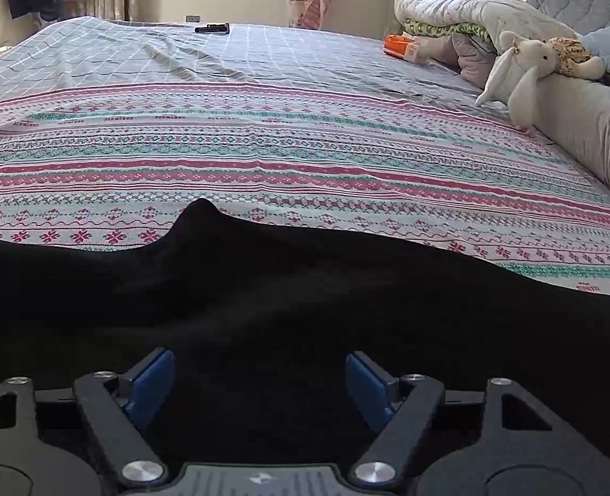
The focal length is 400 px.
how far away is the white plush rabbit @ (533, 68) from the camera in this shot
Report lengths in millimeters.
687 mm or so.
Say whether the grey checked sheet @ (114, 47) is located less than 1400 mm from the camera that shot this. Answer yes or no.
Yes.
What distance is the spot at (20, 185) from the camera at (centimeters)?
Roughly 31.4 cm.
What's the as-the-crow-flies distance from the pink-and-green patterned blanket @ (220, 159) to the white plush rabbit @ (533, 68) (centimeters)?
Just about 72.2 cm.
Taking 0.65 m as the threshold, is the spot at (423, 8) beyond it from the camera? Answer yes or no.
Yes.
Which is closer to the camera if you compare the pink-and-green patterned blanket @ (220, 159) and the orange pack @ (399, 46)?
Closer: the pink-and-green patterned blanket
